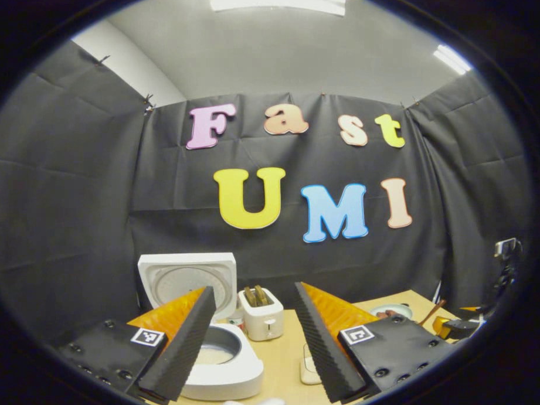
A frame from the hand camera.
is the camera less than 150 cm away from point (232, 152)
Yep
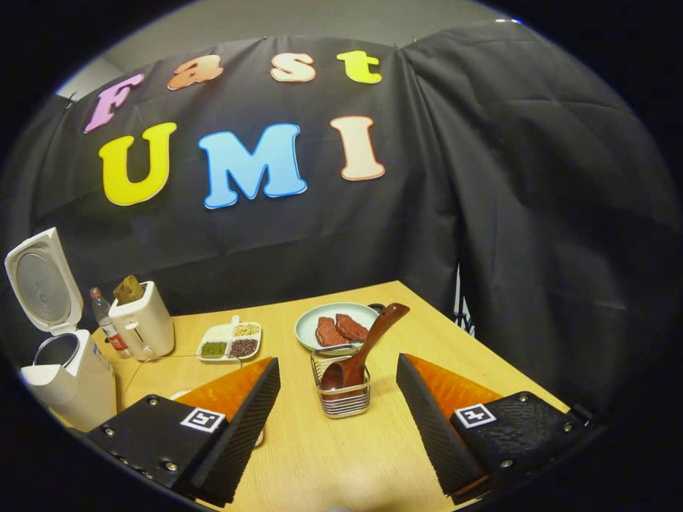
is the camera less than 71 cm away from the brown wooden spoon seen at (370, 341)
Yep
